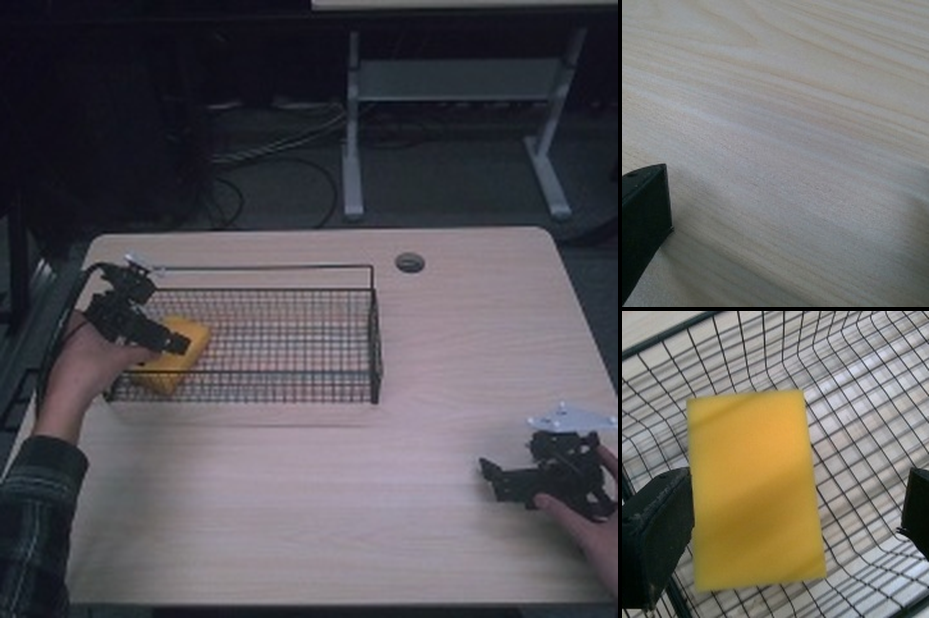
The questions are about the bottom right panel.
Q1. What's the straight distance from the point at (919,402) over to the sponge near (754,489)?
A. 5.4 in
B. 3.5 in
A1. A.

Q2. camera to the sponge near (754,489) distance pls
A. 11.9 in
B. 3.0 in
C. 5.9 in
A2. C.

Q3. Please report the distance between the lens and the point at (779,533).
A. 5.8 in
B. 3.0 in
C. 20.9 in
D. 11.0 in
A3. A.

Q4. Looking at this photo, would you say the point at (716,385) is nearer to the camera than the point at (709,405)?
A. No
B. Yes
A4. A.

Q5. The point at (629,438) is how far from the camera?
A. 0.7 in
B. 1.5 in
C. 3.3 in
D. 7.1 in
A5. D.

